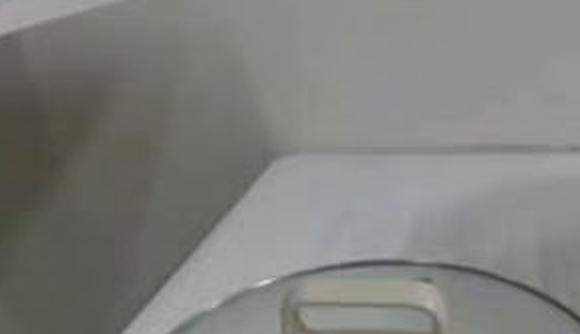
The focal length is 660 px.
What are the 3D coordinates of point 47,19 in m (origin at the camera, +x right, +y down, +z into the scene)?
(-0.149, -0.092, 0.441)

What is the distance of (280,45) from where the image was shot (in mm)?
709

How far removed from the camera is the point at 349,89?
0.705 metres

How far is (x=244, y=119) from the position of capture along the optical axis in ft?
2.462

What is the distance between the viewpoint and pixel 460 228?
1.725ft

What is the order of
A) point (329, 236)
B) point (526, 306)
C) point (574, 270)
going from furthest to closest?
1. point (329, 236)
2. point (574, 270)
3. point (526, 306)

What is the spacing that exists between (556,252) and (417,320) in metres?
0.186

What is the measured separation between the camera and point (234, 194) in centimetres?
78.6

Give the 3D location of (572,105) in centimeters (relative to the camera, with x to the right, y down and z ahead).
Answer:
(28.8, -6.3, 64.3)

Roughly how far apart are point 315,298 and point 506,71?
411mm

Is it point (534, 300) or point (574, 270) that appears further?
point (574, 270)

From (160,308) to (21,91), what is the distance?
445 millimetres

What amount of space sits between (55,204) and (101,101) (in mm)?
158

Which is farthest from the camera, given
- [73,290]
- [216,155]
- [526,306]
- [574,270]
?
[73,290]

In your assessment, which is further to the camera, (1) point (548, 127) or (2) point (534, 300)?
(1) point (548, 127)

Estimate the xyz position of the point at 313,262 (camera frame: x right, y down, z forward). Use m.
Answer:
(0.019, 0.073, 0.502)

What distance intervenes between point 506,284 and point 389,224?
138 millimetres

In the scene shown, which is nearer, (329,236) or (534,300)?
(534,300)

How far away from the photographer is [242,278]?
1.625 feet

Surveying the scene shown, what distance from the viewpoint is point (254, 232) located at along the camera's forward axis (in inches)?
22.21

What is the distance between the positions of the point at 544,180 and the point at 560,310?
0.753 feet

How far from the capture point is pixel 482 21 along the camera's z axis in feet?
2.104

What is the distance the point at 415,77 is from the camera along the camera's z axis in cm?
68.0
